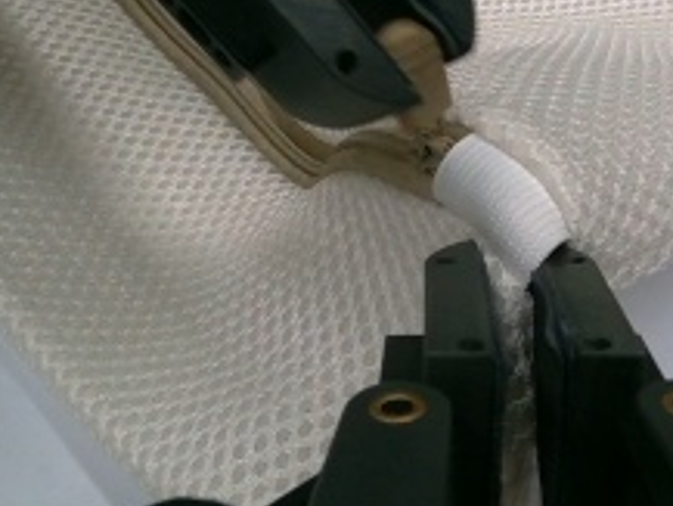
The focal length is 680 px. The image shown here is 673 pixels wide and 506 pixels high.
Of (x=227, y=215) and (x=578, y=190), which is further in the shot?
(x=227, y=215)

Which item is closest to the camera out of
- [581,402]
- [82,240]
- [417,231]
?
[581,402]

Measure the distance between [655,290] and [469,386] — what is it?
4.16 inches

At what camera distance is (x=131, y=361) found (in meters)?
0.129

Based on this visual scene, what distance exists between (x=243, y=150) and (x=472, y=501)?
120mm

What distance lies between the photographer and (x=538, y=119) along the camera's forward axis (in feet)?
0.379

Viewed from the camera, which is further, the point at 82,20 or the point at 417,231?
the point at 82,20

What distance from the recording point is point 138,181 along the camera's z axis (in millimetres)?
171

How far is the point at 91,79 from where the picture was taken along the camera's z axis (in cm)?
18.4

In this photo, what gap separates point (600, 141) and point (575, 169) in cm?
1.4

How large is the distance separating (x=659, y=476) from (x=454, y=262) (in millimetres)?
41

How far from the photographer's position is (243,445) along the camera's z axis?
107mm

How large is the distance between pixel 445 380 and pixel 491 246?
3.1cm

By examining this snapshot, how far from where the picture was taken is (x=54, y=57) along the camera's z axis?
0.610ft

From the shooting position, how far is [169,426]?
115mm

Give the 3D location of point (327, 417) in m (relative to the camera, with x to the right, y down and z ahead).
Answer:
(-0.001, 0.025, 0.104)

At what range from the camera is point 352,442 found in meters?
0.062

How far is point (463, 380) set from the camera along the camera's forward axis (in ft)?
0.233

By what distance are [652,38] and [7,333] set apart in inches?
6.65

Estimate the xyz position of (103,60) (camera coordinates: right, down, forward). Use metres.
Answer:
(-0.059, -0.050, 0.187)

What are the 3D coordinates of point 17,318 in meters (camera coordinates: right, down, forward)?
(-0.057, 0.012, 0.134)

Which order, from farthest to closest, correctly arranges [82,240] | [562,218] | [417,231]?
[82,240] > [417,231] > [562,218]

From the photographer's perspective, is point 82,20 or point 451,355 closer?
point 451,355
